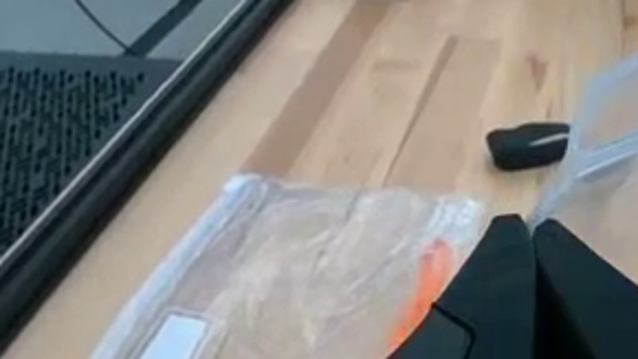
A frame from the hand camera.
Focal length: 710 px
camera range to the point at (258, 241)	39.6 centimetres
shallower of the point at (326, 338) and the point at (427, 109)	the point at (326, 338)
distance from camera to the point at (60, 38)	225.4 centimetres
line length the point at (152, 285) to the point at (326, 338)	9.8 centimetres
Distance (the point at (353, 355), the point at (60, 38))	212.5 centimetres
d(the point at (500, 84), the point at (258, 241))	19.9 centimetres
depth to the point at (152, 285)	38.4 centimetres
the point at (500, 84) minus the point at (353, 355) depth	14.5 centimetres
